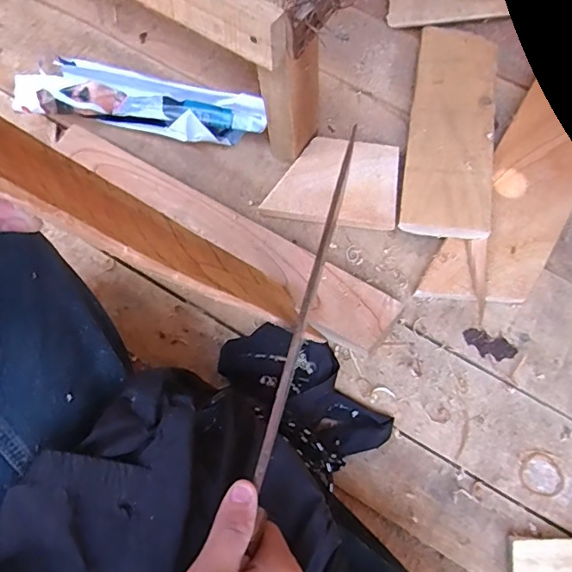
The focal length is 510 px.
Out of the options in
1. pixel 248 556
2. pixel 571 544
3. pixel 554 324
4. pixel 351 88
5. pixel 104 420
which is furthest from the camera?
pixel 351 88

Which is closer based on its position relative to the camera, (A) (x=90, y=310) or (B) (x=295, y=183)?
(A) (x=90, y=310)

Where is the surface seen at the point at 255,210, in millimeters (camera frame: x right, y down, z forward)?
(-32, -78, 527)

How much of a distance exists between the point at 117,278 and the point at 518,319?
0.404 meters

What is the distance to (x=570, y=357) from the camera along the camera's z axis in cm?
48.7

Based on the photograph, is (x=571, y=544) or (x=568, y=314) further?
(x=568, y=314)

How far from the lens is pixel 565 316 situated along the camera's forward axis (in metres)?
0.499

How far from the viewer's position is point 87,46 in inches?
23.68

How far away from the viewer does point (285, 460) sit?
0.340 metres

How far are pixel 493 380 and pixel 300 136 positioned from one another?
0.304 meters

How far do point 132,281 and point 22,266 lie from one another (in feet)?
0.693

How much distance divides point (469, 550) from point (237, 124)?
45.8 cm

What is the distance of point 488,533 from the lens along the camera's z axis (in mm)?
447

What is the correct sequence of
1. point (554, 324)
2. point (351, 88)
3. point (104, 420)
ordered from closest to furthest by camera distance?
point (104, 420), point (554, 324), point (351, 88)

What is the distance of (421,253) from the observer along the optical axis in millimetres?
519

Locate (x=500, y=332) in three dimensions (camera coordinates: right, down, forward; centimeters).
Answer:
(21.0, 4.6, 49.4)

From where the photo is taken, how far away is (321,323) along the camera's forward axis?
1.542 feet

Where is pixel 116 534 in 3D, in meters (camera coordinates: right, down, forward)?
(-0.096, 0.141, 0.287)

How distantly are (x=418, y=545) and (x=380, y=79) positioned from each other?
1.583 feet

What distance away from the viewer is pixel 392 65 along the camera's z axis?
0.579 metres

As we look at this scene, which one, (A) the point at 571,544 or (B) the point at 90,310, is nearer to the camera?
(B) the point at 90,310

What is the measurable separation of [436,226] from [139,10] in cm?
44.2

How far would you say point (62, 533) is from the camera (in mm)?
270
